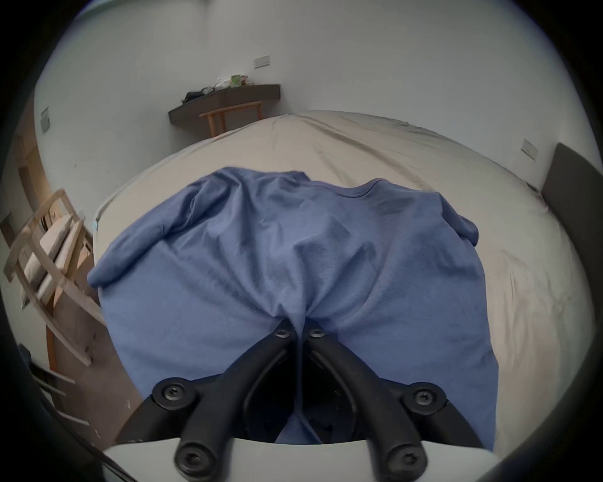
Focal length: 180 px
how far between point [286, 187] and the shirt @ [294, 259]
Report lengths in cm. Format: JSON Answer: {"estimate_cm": 11.4}
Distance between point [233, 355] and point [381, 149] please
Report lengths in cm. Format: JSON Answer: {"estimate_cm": 55.9}
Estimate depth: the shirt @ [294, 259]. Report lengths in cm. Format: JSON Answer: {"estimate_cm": 12.8}
